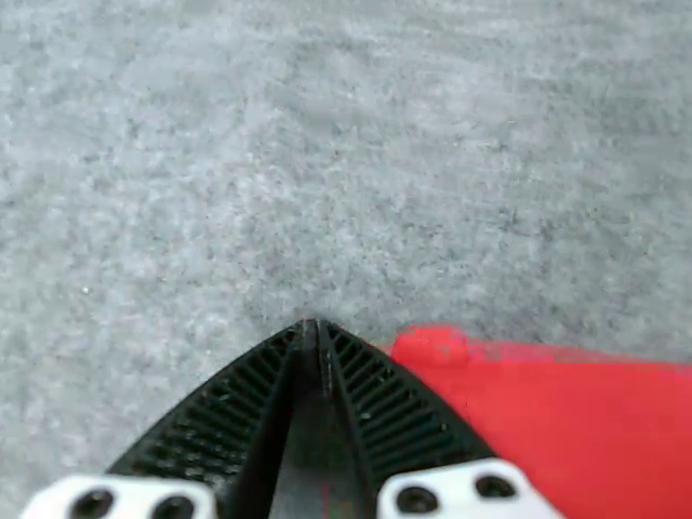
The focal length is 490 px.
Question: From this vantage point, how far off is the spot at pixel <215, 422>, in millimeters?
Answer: 91

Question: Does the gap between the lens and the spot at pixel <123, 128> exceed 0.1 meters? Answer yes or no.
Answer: Yes

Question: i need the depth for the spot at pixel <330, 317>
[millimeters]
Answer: 144

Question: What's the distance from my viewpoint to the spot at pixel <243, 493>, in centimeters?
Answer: 8.1

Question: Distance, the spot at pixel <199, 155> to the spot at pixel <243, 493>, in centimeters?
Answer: 11.1

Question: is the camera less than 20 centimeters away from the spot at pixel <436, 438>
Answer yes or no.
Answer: Yes

